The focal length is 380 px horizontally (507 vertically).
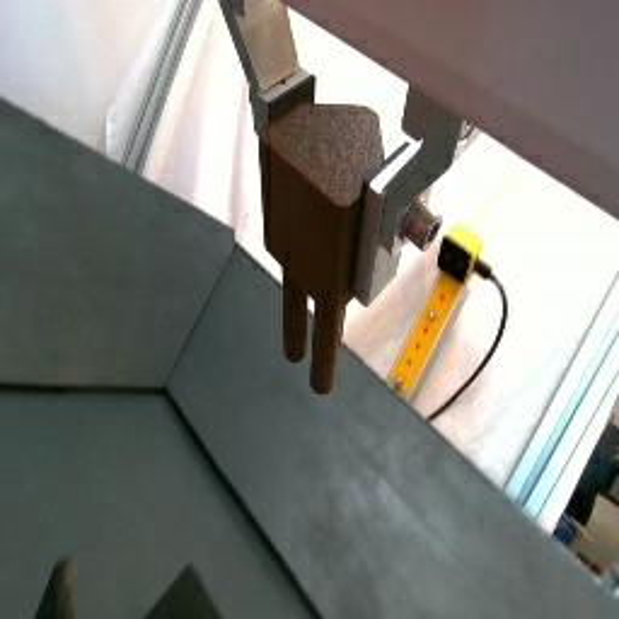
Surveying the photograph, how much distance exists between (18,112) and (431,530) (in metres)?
0.515

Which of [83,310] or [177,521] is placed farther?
[83,310]

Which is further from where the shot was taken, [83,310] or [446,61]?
[83,310]

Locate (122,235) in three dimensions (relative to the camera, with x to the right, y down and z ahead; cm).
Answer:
(-21.5, -6.8, 45.0)

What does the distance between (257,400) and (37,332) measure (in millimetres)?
233

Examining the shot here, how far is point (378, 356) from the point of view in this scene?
588mm

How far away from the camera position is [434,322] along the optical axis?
0.509 m

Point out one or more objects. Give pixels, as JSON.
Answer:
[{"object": "black cable", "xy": [504, 313]}]

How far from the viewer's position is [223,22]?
2.871ft

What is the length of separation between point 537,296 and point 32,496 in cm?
56.1

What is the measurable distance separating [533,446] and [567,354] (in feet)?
0.316

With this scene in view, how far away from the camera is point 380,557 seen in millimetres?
363

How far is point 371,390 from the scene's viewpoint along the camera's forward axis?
1.536 feet

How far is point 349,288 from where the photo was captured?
126 millimetres

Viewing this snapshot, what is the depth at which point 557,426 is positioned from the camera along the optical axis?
0.445 metres

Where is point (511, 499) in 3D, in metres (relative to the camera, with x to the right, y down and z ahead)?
(0.222, 0.149, 0.397)

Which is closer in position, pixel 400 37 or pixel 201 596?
pixel 400 37

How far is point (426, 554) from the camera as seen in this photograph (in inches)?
14.32
